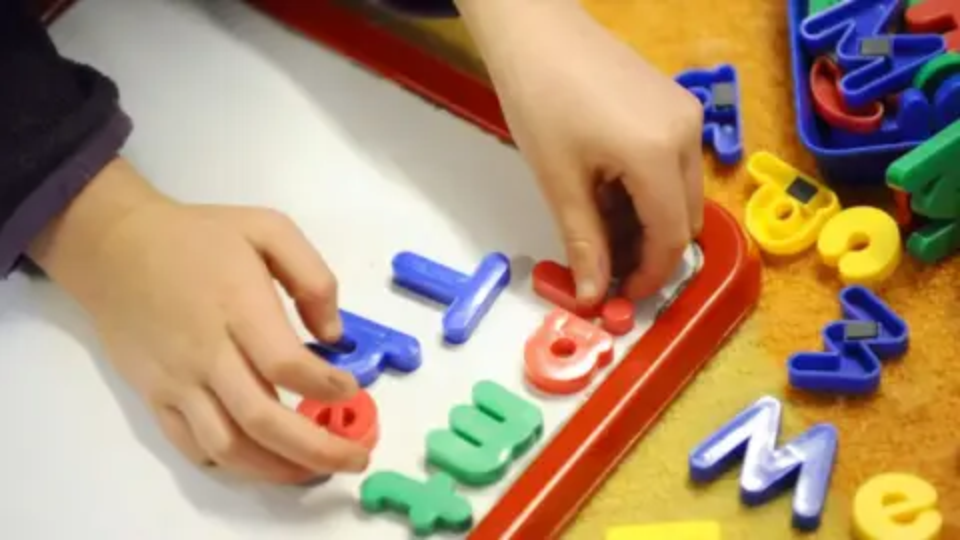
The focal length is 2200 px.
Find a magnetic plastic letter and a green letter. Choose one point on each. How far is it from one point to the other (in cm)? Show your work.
Magnetic plastic letter: at (771, 461), depth ≈ 62.7 cm
Green letter: at (485, 435), depth ≈ 63.7 cm
Gap in the image plane ≈ 8.2 cm
Depth gap = 63.7 - 62.7 = 1.0 cm
Distance = √(gap in the image plane² + depth gap²) = √(8.2² + 1.0²) = 8.3 cm
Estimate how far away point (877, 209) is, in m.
0.685
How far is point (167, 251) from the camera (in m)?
0.640
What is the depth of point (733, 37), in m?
0.753
